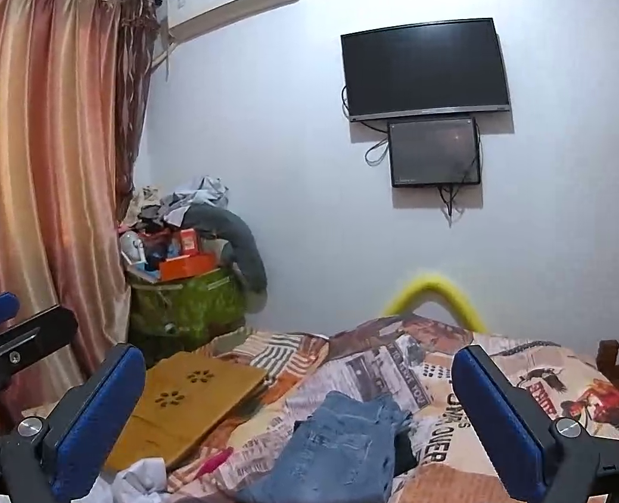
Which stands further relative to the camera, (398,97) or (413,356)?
(398,97)

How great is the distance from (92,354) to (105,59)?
5.574ft

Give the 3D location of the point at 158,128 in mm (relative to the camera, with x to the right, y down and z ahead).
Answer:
(-966, -794, 2127)

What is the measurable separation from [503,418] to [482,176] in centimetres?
159.9

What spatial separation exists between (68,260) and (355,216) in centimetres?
141.8

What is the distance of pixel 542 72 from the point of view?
127.6 centimetres

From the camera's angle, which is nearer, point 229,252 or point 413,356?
point 413,356

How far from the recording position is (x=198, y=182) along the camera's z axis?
1.94m

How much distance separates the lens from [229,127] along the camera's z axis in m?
1.93

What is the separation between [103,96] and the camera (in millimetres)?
1770

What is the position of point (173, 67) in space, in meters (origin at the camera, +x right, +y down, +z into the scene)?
(-0.869, -1.189, 2.031)

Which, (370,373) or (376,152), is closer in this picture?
(370,373)

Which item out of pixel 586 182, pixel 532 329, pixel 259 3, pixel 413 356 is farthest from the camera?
pixel 259 3

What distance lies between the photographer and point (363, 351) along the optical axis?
0.91 meters

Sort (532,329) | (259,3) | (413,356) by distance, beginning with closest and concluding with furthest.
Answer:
1. (413,356)
2. (532,329)
3. (259,3)

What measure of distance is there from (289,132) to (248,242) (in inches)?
23.65

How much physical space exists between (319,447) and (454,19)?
171.6 centimetres

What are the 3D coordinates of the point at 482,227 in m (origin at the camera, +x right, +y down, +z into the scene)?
(0.780, -0.107, 1.518)

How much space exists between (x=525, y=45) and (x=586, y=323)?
133.3 centimetres

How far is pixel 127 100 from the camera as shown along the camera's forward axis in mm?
1906

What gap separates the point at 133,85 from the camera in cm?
194.1

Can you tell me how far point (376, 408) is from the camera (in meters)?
0.65

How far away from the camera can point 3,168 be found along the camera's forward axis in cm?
117.4
